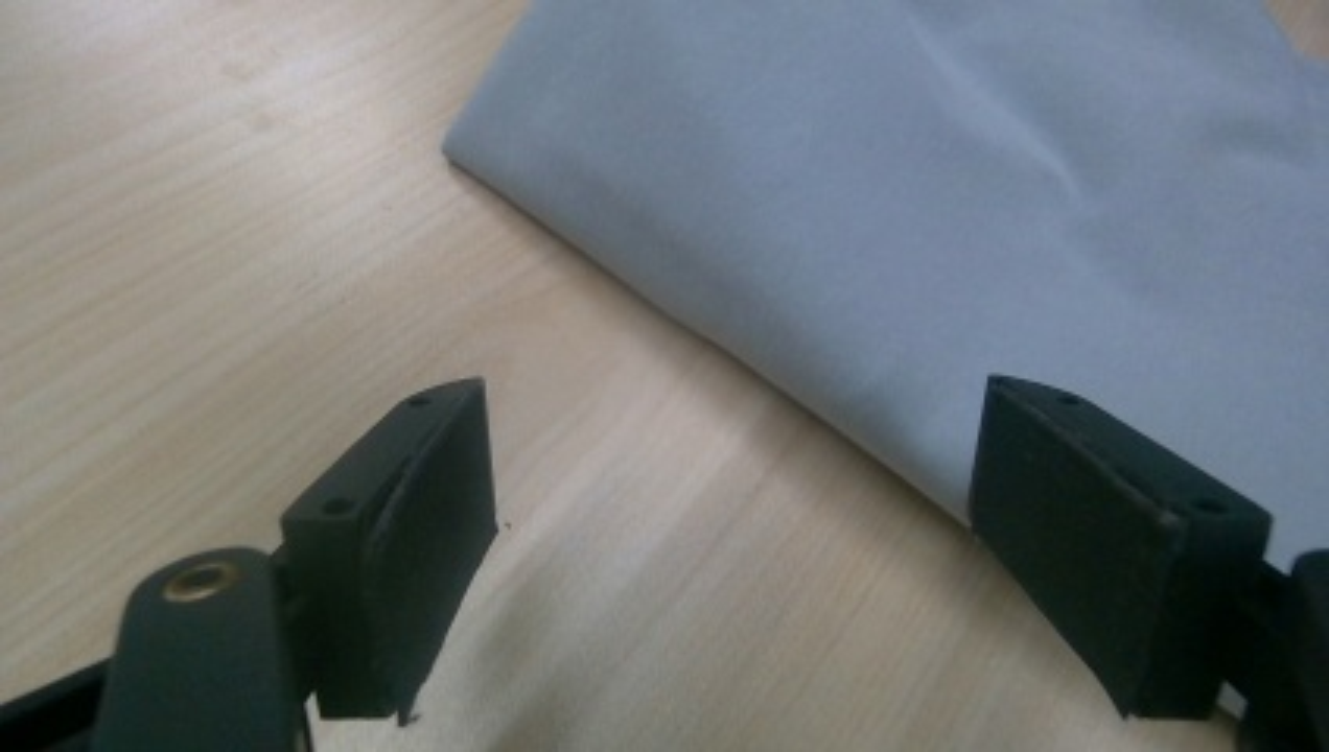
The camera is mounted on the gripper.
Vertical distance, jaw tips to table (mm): 29
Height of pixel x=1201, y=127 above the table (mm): 25
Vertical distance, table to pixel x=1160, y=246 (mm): 16
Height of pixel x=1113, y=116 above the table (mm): 26
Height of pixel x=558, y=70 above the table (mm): 29
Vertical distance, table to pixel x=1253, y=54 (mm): 31
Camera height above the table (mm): 129
